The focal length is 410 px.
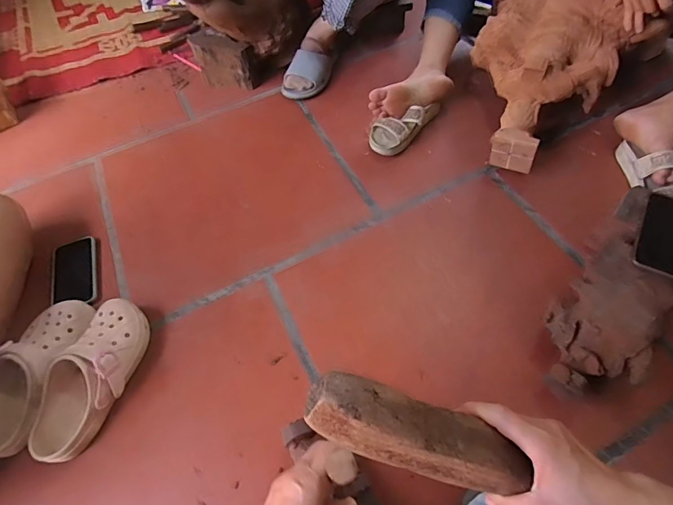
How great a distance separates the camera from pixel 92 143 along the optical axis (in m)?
1.048

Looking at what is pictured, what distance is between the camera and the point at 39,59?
1.288 m

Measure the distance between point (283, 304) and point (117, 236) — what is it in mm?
403

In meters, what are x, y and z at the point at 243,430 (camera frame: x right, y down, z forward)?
(-0.141, 0.272, 0.654)

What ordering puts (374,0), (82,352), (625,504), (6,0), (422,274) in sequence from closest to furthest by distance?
1. (625,504)
2. (82,352)
3. (422,274)
4. (374,0)
5. (6,0)

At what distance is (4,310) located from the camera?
29.89 inches

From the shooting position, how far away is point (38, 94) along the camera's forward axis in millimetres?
1184

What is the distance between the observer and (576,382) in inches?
22.48

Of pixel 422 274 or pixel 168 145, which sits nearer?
pixel 422 274

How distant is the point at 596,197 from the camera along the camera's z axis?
0.883 metres

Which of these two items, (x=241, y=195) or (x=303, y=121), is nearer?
(x=241, y=195)

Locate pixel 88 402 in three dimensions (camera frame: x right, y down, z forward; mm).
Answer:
(-375, 225, 650)

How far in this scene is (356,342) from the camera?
0.703 m

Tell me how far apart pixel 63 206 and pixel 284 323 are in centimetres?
59.6

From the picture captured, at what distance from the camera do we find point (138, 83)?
1.171m

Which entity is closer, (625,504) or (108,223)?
(625,504)

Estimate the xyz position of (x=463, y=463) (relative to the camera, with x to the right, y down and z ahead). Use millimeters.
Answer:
(98, 161, 323)

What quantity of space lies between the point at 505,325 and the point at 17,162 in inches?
46.44

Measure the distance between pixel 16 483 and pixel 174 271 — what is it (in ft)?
1.244

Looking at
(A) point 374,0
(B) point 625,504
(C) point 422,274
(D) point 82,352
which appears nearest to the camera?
(B) point 625,504

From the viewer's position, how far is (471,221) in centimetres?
80.6

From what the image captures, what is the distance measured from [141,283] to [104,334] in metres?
0.114

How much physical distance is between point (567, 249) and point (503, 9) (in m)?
0.602
